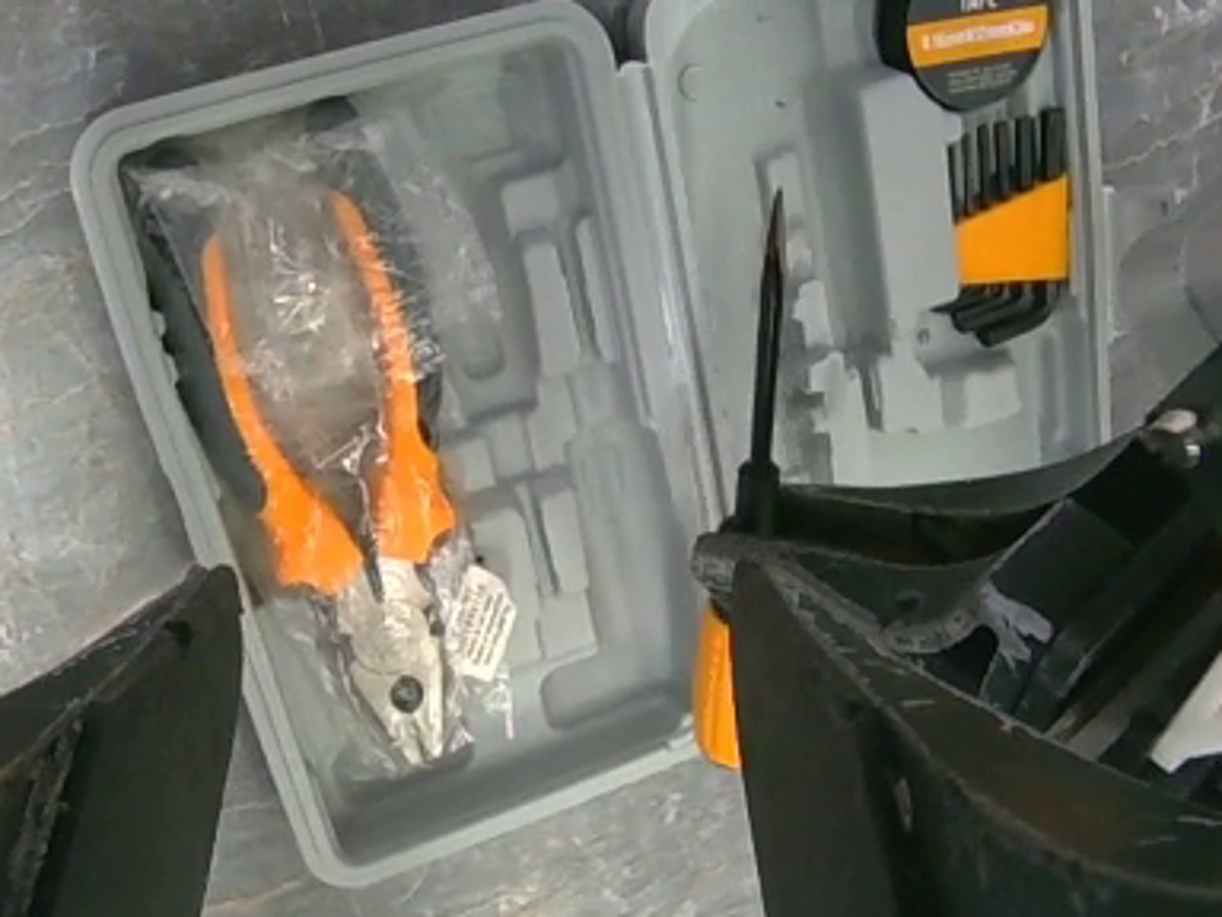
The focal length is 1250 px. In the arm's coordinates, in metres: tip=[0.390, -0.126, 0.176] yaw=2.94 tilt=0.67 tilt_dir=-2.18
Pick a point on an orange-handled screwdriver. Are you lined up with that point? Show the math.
Orange-handled screwdriver: pixel (752, 514)
Spot straight below the gripper: (303, 373)
Gap right in the image ≈ 0.090 m
Gap up in the image ≈ -0.029 m
Image right, in the arm's axes = (cos(yaw), sin(yaw)) = (cos(2.94), sin(2.94)) = (-0.980, 0.200)
Image up, in the arm's axes = (-sin(yaw), cos(yaw)) = (-0.200, -0.980)
Move = gap right × image right + gap up × image up = 0.090 × (-0.980, 0.200) + (-0.029) × (-0.200, -0.980) = (-0.082, 0.046) m
Goal = tip + move = (0.390, -0.126) + (-0.082, 0.046) = (0.308, -0.080) m
Length of the move = √((-0.082)² + 0.046²) = 0.094 m
Lined up (within 0.02 m)? 0.094 ≥ 0.02, so no
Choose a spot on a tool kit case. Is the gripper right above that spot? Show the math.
Tool kit case: pixel (618, 179)
Spot straight below the gripper: (303, 373)
Gap right in the image ≈ 0.073 m
Gap up in the image ≈ 0.041 m
Image right, in the arm's axes = (cos(yaw), sin(yaw)) = (cos(2.94), sin(2.94)) = (-0.980, 0.200)
Image up, in the arm's axes = (-sin(yaw), cos(yaw)) = (-0.200, -0.980)
Move = gap right × image right + gap up × image up = 0.073 × (-0.980, 0.200) + 0.041 × (-0.200, -0.980) = (-0.080, -0.026) m
Goal = tip + move = (0.390, -0.126) + (-0.080, -0.026) = (0.310, -0.152) m
Length of the move = √((-0.080)² + (-0.026)²) = 0.084 m
Lined up (within 0.02 m)? 0.084 ≥ 0.02, so no
